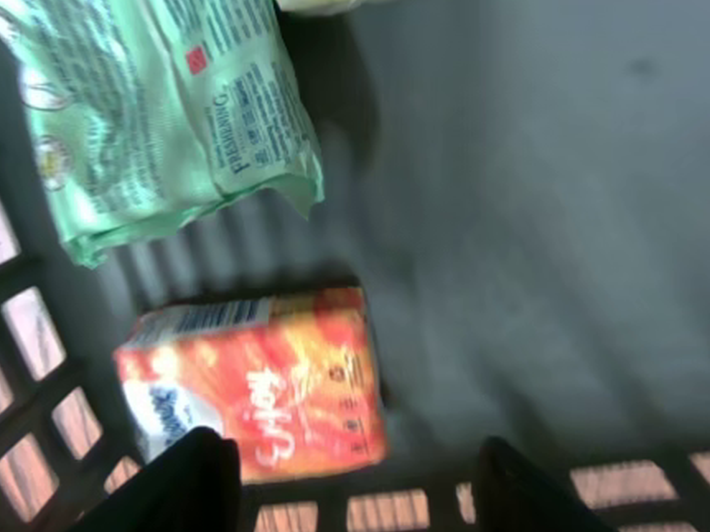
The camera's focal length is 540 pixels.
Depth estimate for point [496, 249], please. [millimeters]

164 millimeters.

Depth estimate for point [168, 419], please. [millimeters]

160 millimeters.

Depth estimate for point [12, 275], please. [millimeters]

149 millimeters.

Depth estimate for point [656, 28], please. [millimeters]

140 millimeters.

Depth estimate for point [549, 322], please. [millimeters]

171 millimeters.

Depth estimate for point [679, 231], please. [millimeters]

158 millimeters.

